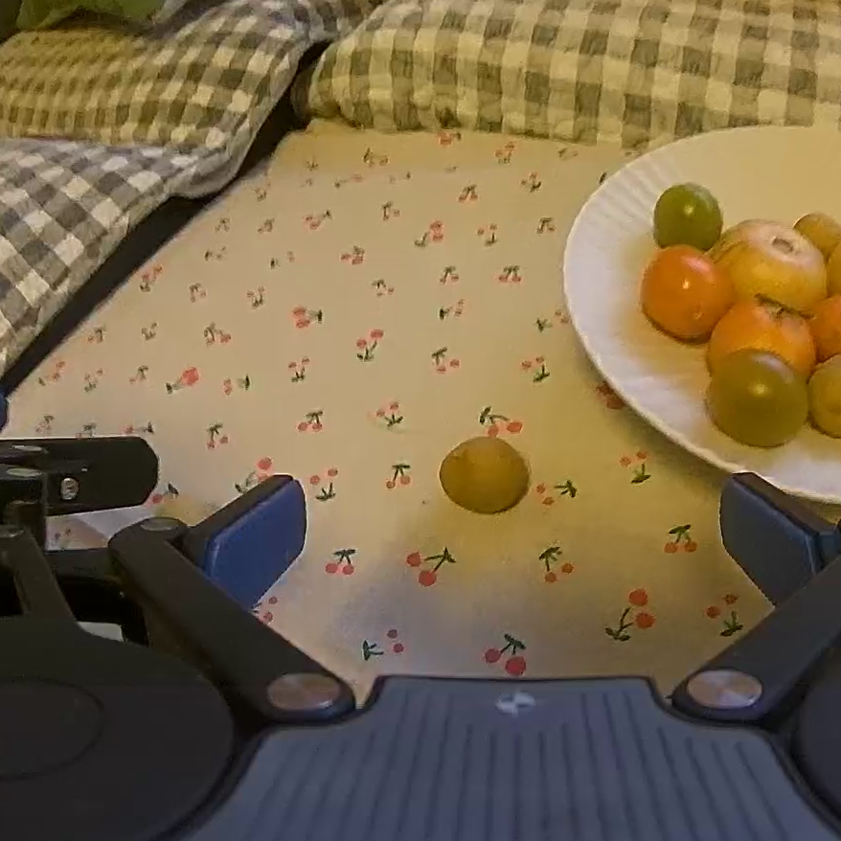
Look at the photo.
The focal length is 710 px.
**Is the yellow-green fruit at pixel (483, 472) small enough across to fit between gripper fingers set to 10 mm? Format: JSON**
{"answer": false}

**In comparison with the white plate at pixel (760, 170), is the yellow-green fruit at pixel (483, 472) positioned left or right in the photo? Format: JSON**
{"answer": "left"}

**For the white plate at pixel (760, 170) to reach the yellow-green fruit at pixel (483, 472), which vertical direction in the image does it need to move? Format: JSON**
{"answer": "down"}

